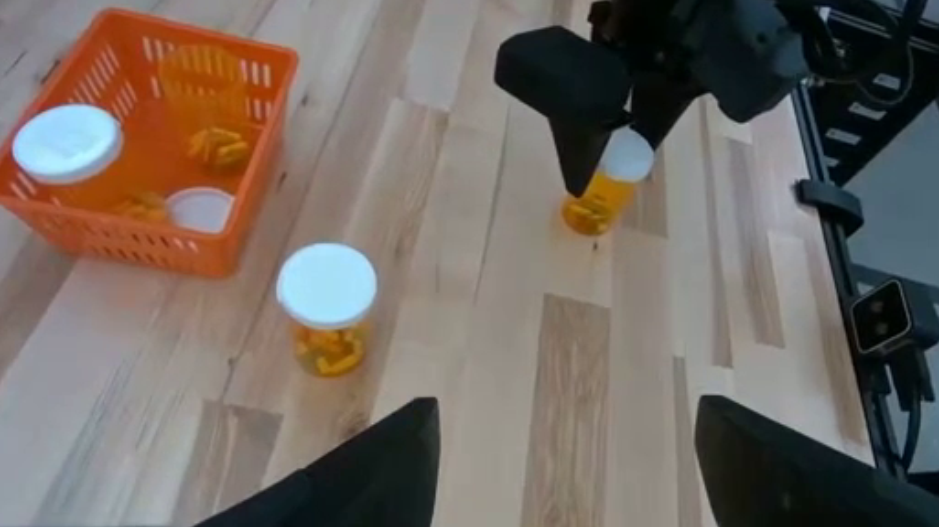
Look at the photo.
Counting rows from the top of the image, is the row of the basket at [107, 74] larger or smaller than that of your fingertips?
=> The row number is smaller for the basket at [107, 74].
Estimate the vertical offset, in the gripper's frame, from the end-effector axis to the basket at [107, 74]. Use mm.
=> It's 74 millimetres up in the gripper's frame.
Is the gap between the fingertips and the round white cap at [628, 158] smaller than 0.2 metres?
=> No.
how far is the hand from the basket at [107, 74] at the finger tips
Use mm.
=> That's about 381 millimetres.
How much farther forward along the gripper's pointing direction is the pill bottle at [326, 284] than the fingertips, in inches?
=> Around 6.7 inches to go.
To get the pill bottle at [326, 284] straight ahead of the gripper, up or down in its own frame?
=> The gripper should go down.
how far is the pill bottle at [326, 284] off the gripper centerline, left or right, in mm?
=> 101 millimetres left or so.
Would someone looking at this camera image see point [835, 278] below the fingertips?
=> No.
